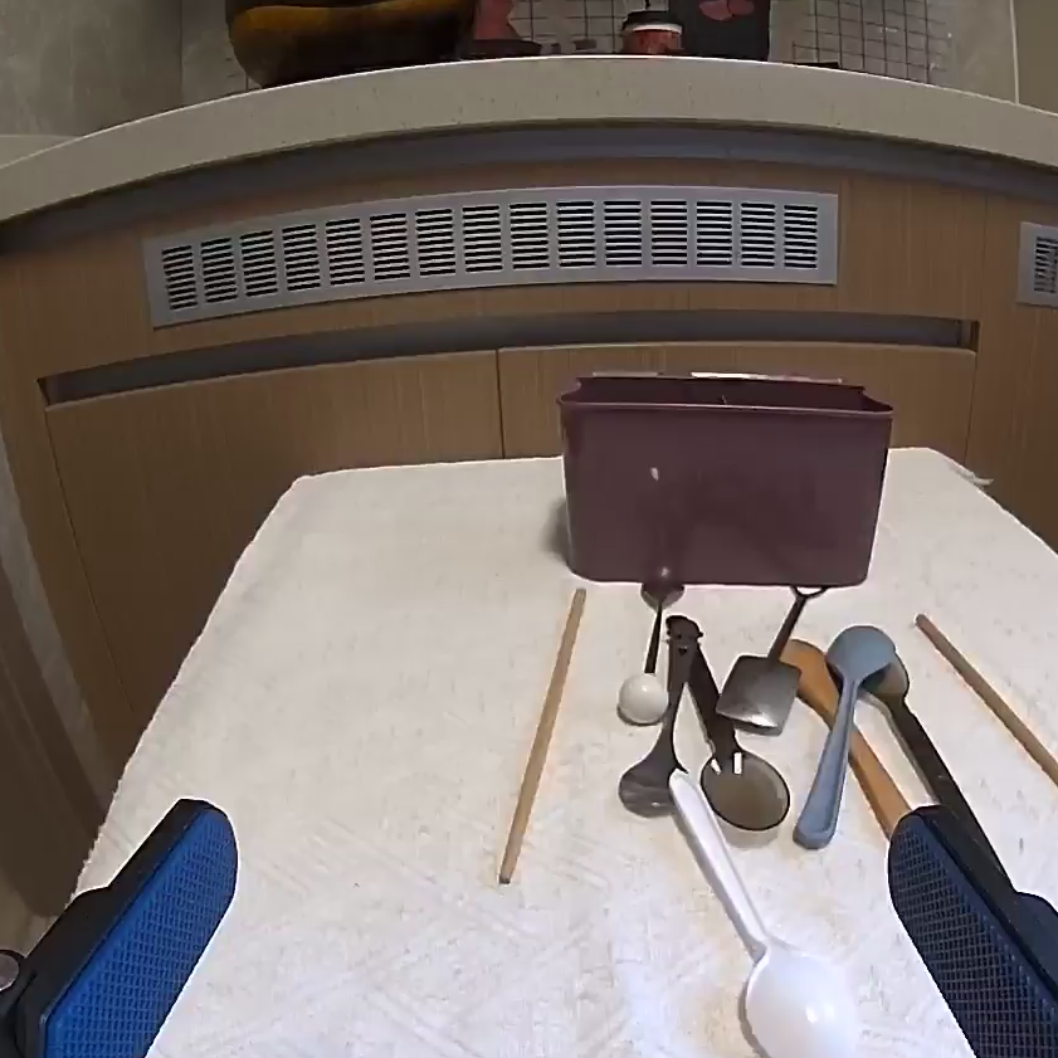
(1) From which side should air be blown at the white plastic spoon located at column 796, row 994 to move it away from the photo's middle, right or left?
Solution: left
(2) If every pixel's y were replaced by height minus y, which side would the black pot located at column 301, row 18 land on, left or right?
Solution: left
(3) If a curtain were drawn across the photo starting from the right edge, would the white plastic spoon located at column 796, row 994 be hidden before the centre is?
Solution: yes
